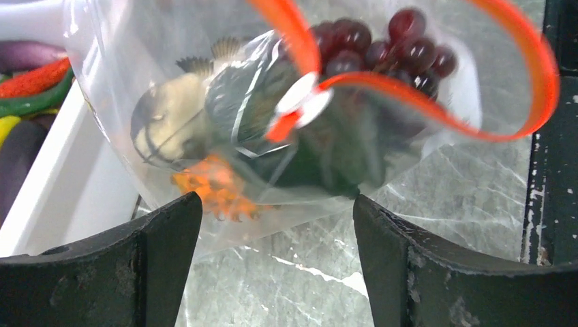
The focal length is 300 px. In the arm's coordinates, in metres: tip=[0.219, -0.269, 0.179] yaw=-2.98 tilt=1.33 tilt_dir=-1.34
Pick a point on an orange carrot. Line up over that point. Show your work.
Orange carrot: pixel (24, 85)
Spot straight below the gripper: (327, 251)
Error right in the image ≈ -0.382 m
Error up in the image ≈ 0.209 m
Image right, in the arm's axes = (cos(yaw), sin(yaw)) = (cos(-2.98), sin(-2.98)) = (-0.987, -0.161)
Image up, in the arm's axes = (-sin(yaw), cos(yaw)) = (0.161, -0.987)
Move = error right × image right + error up × image up = -0.382 × (-0.987, -0.161) + 0.209 × (0.161, -0.987) = (0.411, -0.145) m
New position = tip + move = (0.219, -0.269) + (0.411, -0.145) = (0.630, -0.414) m
Length of the move = √(0.411² + (-0.145)²) = 0.436 m
Lined up before the move (within 0.02 m)? 0.436 ≥ 0.02, so no
